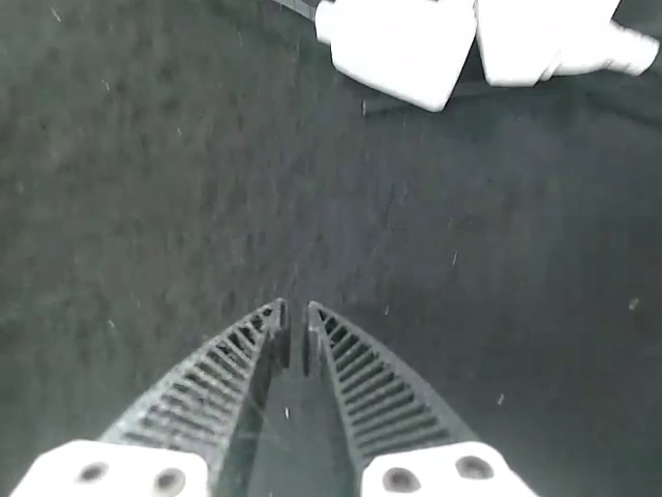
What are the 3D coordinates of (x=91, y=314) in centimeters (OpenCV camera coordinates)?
(-8.4, 2.6, 16.9)

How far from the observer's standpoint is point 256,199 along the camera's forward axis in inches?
6.91

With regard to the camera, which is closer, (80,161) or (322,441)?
(322,441)

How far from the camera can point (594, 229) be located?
0.166 metres

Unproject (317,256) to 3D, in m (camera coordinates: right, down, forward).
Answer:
(-0.003, 0.005, 0.169)

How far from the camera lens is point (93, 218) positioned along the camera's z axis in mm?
177

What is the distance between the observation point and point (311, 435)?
15.2cm

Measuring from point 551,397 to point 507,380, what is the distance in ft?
0.048

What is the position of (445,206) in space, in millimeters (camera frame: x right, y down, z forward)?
(44, -13, 171)

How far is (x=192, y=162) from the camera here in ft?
0.592

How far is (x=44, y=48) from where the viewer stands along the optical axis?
194mm

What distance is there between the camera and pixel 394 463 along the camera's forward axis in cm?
7.5

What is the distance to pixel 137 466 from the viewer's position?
2.88 inches

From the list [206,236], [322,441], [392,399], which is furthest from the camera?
[206,236]

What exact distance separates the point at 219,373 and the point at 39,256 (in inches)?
4.59

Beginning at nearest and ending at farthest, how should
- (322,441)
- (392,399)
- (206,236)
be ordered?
(392,399) → (322,441) → (206,236)

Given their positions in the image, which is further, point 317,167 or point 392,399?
point 317,167

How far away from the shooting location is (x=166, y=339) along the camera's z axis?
0.165 meters

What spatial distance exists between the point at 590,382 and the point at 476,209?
6.8 centimetres

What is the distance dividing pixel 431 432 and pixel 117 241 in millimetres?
137

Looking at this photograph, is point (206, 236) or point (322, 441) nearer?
point (322, 441)

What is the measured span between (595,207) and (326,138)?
100mm

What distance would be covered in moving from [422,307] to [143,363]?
0.325 feet
